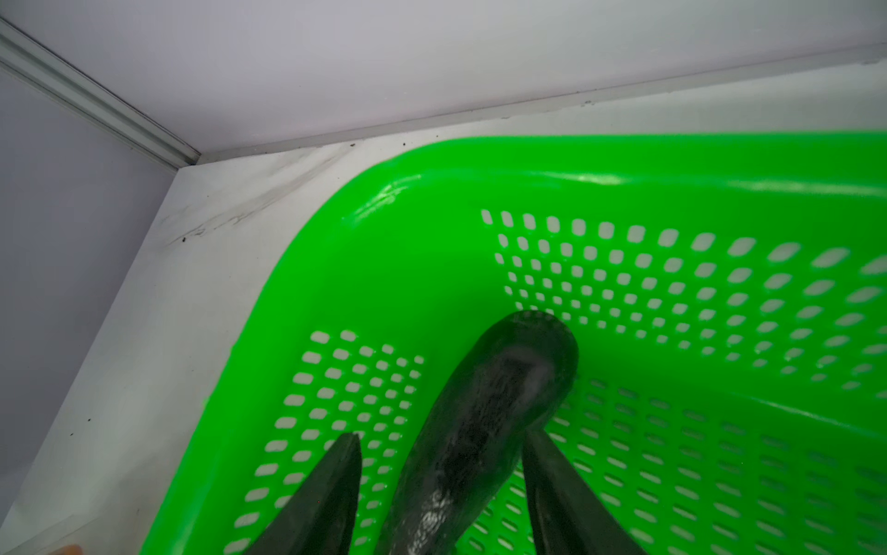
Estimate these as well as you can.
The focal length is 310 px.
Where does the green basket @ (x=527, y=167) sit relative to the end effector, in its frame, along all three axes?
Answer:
Head 27 millimeters to the right, 71 millimeters up and 31 millimeters forward.
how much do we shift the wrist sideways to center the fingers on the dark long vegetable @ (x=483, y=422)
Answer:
Approximately 19 millimeters to the right.
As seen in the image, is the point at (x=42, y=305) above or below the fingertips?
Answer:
The point at (x=42, y=305) appears above the fingertips in the image.
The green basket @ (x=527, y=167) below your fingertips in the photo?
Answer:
No.
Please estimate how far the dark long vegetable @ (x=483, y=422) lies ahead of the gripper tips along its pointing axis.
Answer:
Roughly 23 millimeters.
